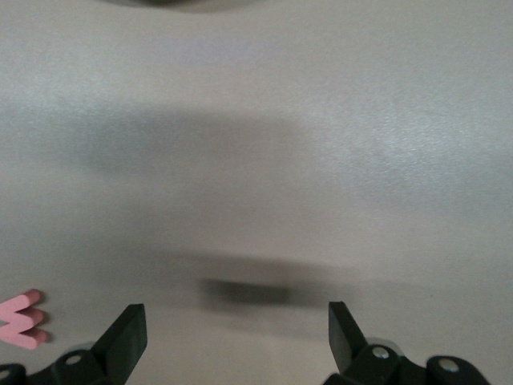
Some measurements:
The lateral shift required before the jaws line up with the pink zigzag letter is 13.3 centimetres to the left.
The forward offset of the pink zigzag letter from the gripper's fingertips along the gripper's axis is 2.3 centimetres.
